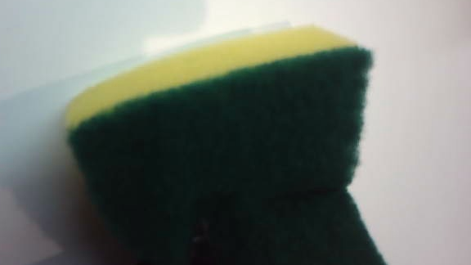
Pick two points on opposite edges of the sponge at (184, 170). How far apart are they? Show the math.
Real size ≈ 6.0 cm
Opposite edges: (85, 180), (357, 153)
Apparent size = √((357 − 85)² + (180 − 153)²) = 273 px
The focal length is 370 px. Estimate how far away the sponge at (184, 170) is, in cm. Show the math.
Depth = focal length × real size / apparent size = 370 × 6.0 / 273 = 8.1 cm
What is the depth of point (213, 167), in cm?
7.6
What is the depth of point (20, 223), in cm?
8.2
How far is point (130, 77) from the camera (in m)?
0.085
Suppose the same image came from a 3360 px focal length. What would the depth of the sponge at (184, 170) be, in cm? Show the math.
Depth = focal length × real size / apparent size = 3360 × 6.0 / 273 = 73.8 cm
